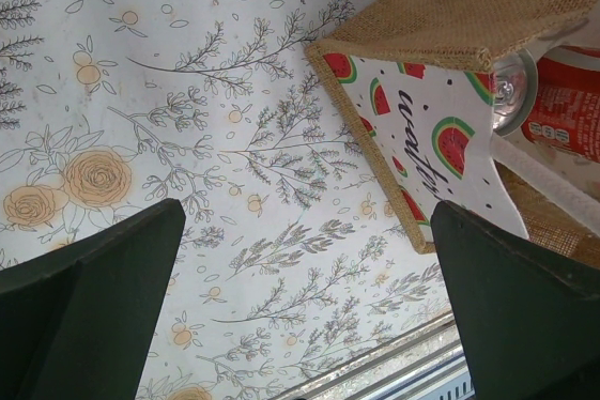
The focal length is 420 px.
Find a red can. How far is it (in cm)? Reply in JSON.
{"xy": [593, 112], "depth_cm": 23.3}
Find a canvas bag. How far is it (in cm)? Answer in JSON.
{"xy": [480, 8], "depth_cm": 24.9}
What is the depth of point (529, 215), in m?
0.321
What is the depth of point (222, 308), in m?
0.324
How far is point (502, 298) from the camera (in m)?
0.096
